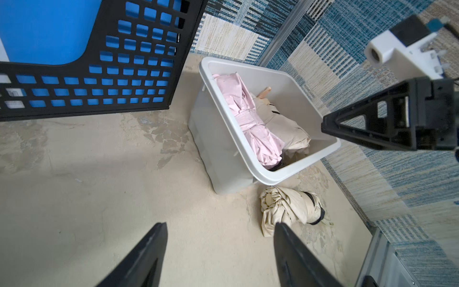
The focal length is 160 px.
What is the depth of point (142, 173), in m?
0.265
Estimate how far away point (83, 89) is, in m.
0.233
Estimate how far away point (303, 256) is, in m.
0.071
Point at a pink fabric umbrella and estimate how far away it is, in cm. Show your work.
Location: (266, 145)
Opposite edges: (227, 75), (277, 163)
Size in pixels = √((277 - 227)² + (163 - 75)²) = 101 px
Real size ≈ 15.8 cm
Distance = focal length × real size / size in pixels = 160 × 15.8 / 101 = 25.0 cm
